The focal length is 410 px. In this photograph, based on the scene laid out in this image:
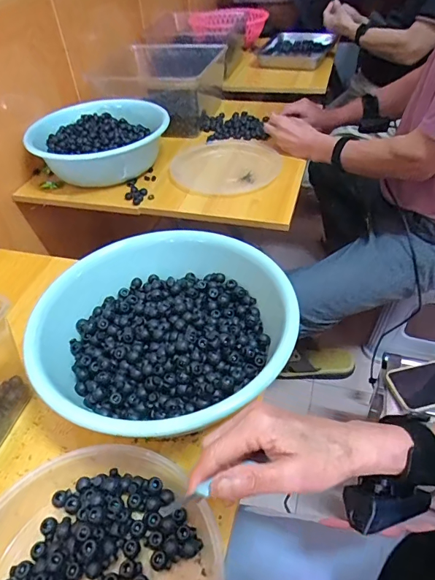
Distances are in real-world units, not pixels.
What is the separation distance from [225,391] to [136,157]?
59.4 cm

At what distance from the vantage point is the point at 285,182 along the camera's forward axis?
0.86 m

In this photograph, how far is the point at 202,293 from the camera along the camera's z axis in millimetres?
563

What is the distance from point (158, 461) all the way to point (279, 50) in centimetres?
142.0

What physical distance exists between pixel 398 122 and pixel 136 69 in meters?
0.71

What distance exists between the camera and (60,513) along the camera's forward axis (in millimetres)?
402

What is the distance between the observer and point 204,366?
46.3 cm

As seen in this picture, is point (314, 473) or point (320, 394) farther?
point (320, 394)

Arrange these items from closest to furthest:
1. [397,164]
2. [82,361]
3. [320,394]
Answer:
[82,361] → [397,164] → [320,394]

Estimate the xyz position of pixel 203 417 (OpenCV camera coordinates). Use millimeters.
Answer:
(-13, 115, 373)

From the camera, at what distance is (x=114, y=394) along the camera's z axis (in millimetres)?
450

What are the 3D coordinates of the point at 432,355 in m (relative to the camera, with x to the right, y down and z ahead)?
(0.531, 0.161, 1.018)

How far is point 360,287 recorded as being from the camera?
32.56 inches

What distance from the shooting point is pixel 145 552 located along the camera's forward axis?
371mm

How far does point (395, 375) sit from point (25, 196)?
0.81m

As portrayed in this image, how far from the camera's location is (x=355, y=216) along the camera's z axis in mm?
1330

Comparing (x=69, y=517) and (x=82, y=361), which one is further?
(x=82, y=361)

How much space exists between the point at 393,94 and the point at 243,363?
31.94 inches

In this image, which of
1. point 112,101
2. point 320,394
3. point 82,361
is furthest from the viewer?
point 320,394

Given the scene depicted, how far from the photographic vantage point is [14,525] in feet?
1.33

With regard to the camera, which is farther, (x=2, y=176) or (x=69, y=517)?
(x=2, y=176)

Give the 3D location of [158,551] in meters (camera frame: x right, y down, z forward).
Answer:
(-0.052, 0.233, 0.366)

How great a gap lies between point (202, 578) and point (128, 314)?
0.31 metres
